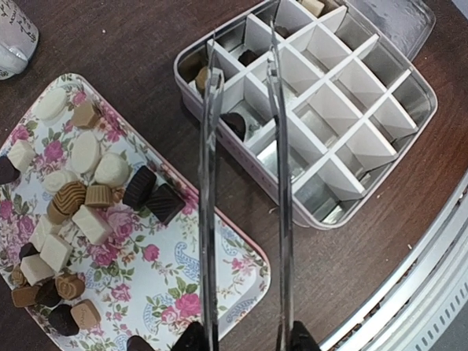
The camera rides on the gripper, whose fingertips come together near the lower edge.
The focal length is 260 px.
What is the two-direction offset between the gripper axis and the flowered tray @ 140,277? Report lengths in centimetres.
To line the gripper up with the flowered tray @ 140,277 in its own frame, it should move 9.3 cm left and 6.8 cm down.
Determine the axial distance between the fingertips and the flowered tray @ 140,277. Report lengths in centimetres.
10.4 cm in the pointing direction.
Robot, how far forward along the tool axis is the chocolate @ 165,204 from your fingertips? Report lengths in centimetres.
About 12.4 cm.
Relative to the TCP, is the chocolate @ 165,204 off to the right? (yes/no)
No
